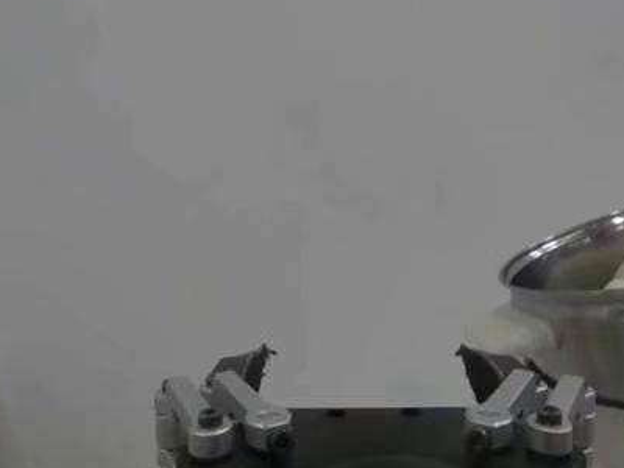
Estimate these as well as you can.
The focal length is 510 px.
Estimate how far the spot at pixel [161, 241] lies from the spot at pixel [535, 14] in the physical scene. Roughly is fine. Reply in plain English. About 561 millimeters.
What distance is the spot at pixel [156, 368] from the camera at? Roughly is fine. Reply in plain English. Roughly 674 millimeters from the viewpoint.
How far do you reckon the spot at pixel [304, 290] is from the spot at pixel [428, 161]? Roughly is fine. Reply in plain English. Straight line: 231 millimeters.
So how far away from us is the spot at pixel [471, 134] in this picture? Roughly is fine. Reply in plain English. 656 millimeters.
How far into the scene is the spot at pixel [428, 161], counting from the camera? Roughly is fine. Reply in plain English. It's about 658 millimeters away.
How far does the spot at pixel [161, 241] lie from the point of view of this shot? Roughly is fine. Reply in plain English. Close to 662 millimeters.
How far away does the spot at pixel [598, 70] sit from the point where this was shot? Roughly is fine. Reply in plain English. Close to 651 millimeters.
